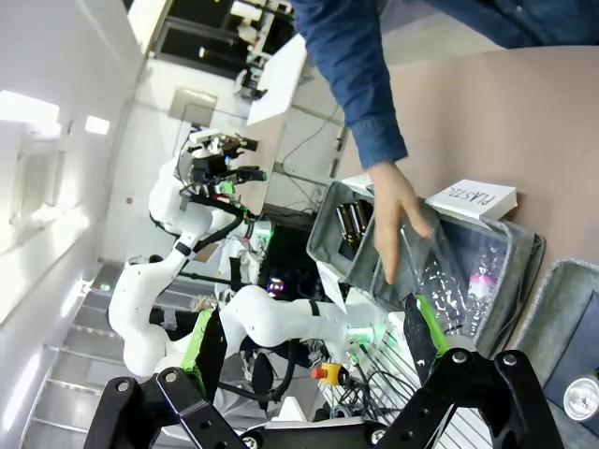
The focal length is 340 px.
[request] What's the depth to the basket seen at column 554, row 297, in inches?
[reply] 13.6 inches
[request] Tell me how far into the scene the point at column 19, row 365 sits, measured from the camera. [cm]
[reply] 208.7 centimeters
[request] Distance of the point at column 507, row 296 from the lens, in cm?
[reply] 40.3 centimeters
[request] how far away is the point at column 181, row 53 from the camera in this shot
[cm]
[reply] 528.1 centimeters
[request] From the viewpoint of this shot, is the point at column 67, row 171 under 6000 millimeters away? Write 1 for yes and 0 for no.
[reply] 1
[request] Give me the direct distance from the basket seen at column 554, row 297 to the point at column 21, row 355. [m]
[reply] 3.515 meters
